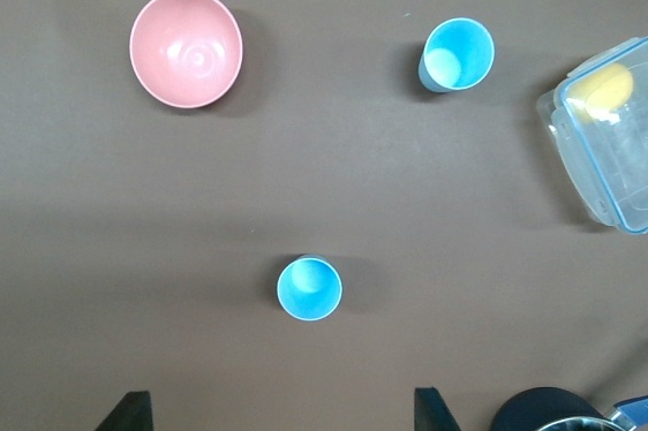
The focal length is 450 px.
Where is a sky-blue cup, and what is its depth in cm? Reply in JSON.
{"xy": [458, 54], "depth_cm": 55.9}
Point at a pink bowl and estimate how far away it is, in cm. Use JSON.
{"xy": [187, 39], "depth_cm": 56.8}
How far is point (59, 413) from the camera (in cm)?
65.8
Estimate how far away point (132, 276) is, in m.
0.62
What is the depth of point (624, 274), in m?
0.61
